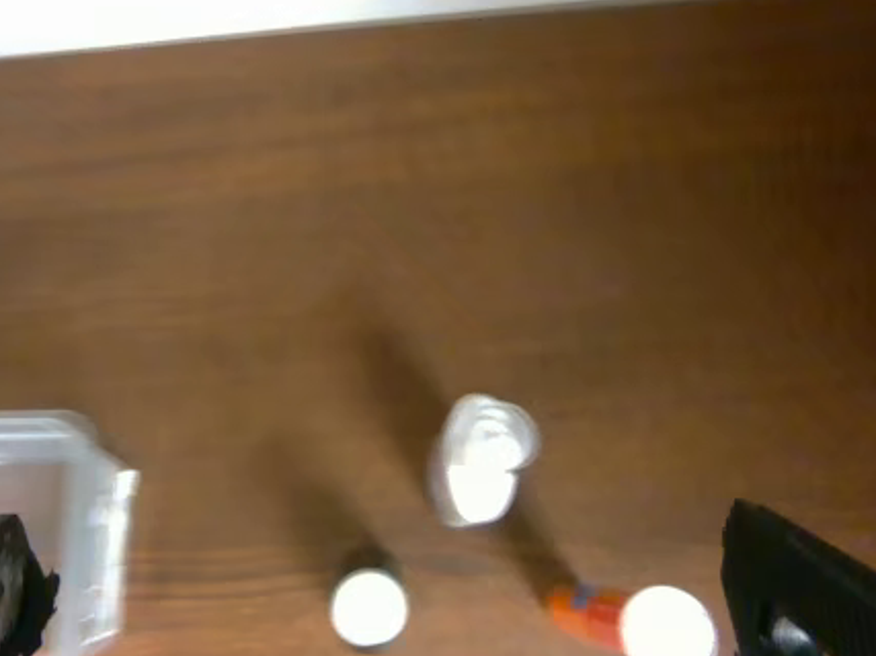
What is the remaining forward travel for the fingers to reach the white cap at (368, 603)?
13.6cm
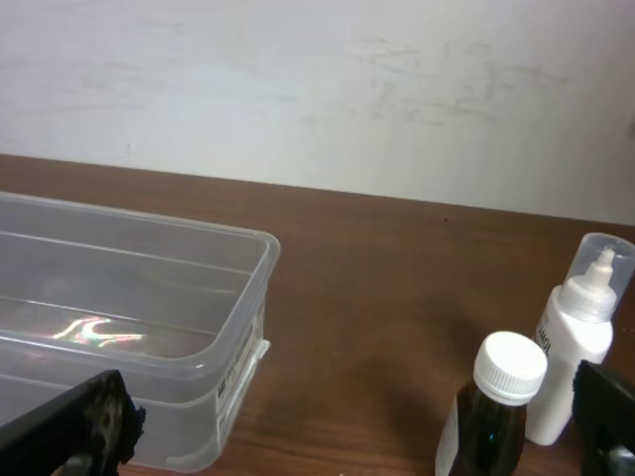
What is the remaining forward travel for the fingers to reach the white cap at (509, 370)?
7.6cm
